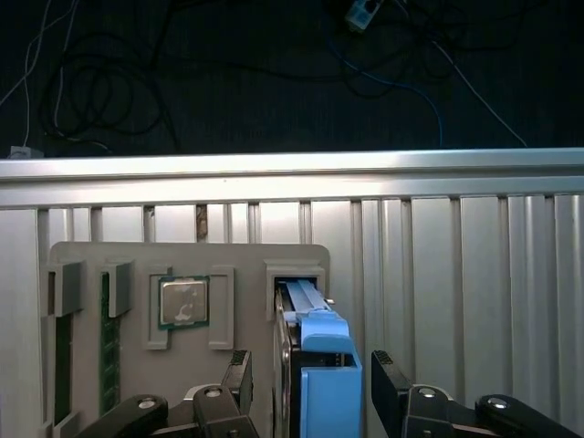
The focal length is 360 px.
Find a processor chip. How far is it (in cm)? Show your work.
Pixel: (183, 294)
Edge pixels: (183, 277), (183, 327)
Apparent size = 327 - 277 = 50 px
Real size ≈ 3.6 cm
Depth = focal length · real size / apparent size = 360 · 3.6 / 50 = 25.9 cm
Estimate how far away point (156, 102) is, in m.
1.102
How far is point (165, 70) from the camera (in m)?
1.102
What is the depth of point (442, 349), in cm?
28.6
